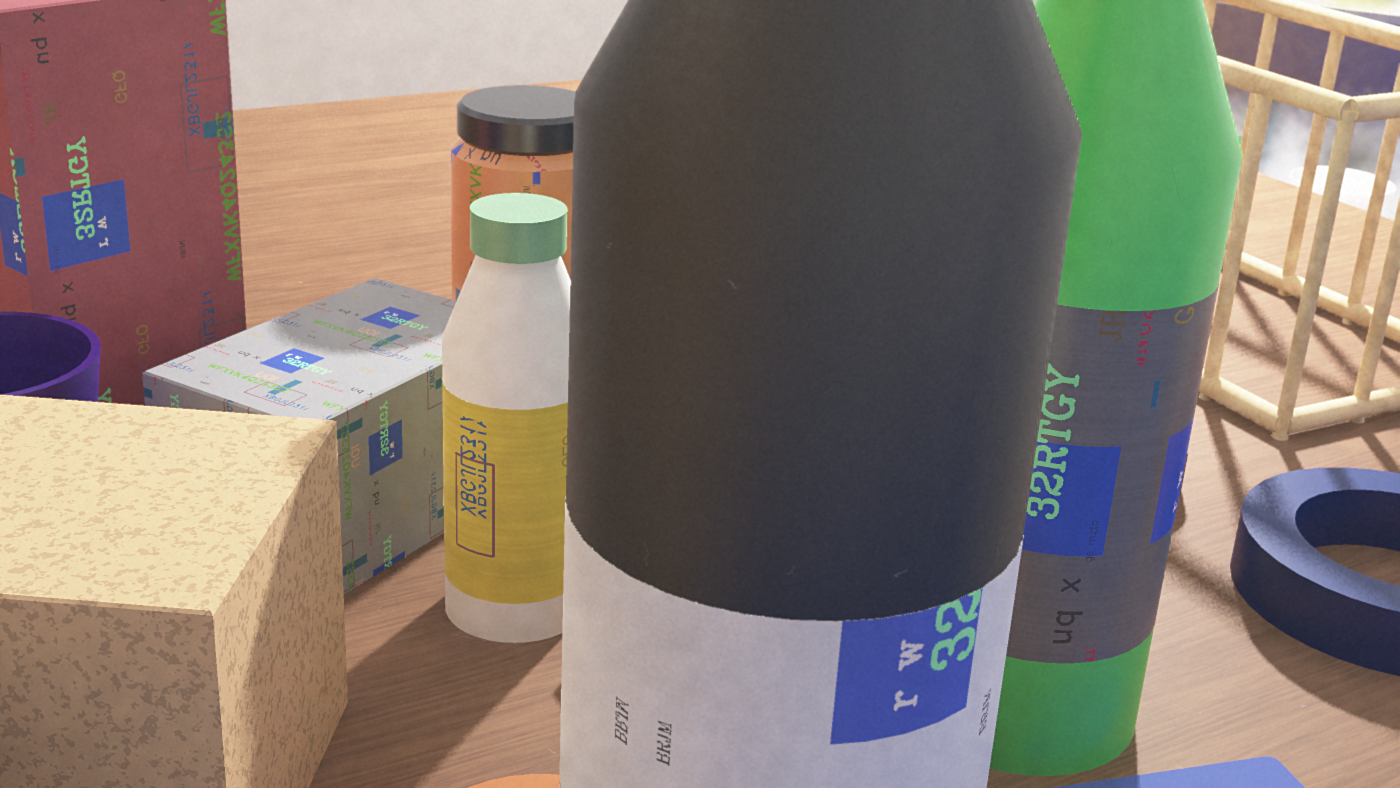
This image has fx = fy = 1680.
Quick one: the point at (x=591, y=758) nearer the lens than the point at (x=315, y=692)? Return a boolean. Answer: True
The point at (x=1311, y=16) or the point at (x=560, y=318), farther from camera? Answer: The point at (x=1311, y=16).
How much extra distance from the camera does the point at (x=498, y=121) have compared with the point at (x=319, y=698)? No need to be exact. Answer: 17 cm.
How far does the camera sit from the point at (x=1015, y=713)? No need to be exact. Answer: 50 cm.
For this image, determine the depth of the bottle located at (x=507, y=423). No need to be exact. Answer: 52 cm.
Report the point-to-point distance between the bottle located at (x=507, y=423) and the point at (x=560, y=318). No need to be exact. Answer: 4 cm.
